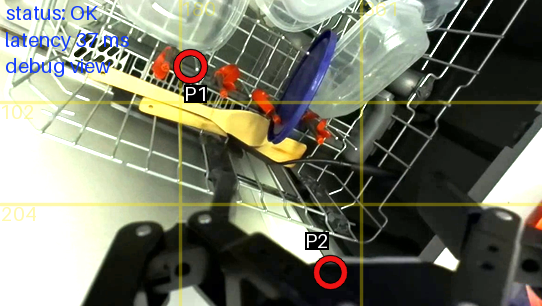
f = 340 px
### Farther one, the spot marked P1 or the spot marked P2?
spot marked P1

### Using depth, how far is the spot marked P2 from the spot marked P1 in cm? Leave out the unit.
51.3

